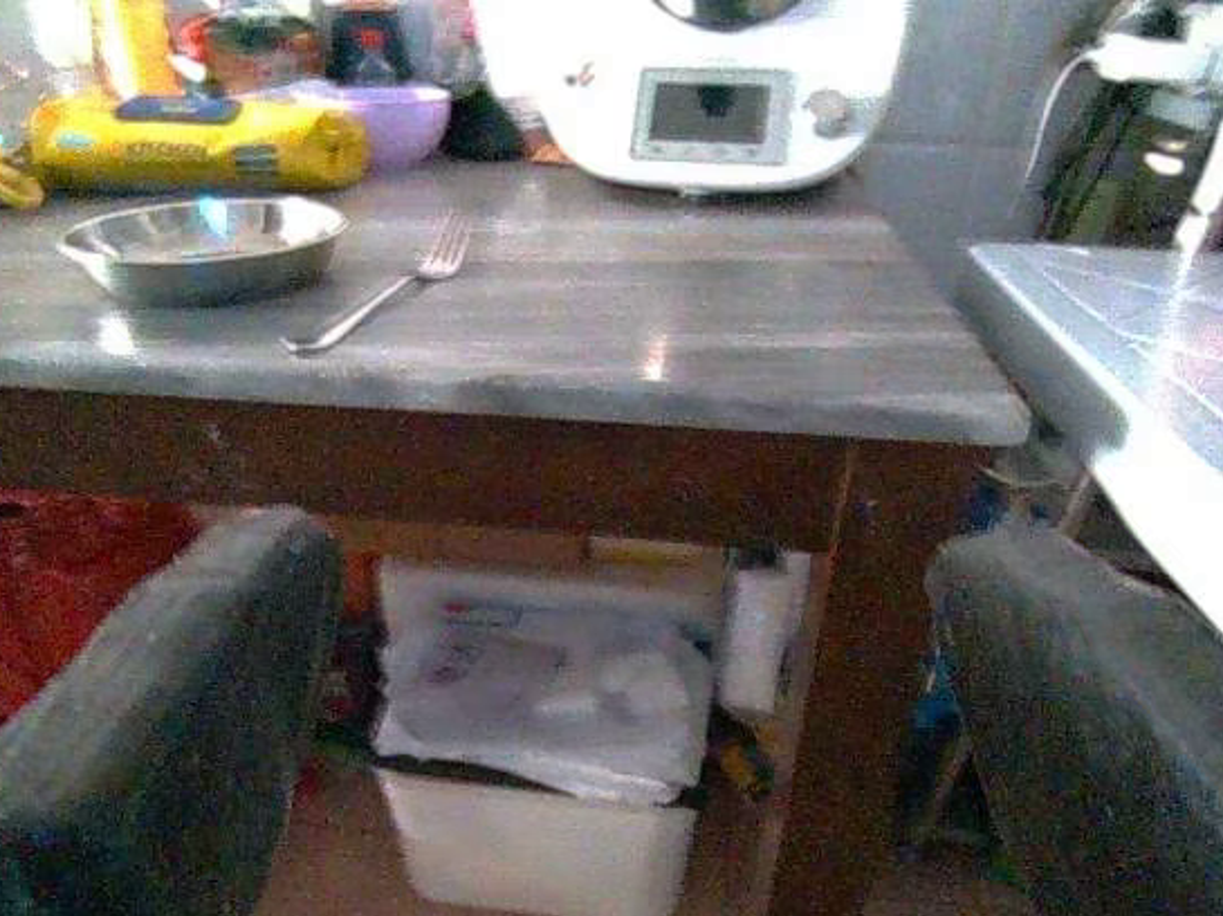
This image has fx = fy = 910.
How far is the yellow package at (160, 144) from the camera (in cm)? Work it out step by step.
True size: about 26.0 cm
Opposite edges: (30, 144), (366, 144)
Apparent size = 366 - 30 = 336 px
Distance from the camera = focal length * true size / apparent size = 910 * 26.0 / 336 = 70.4 cm
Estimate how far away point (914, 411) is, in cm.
37.4
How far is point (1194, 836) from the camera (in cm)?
6.1
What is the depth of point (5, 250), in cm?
60.0
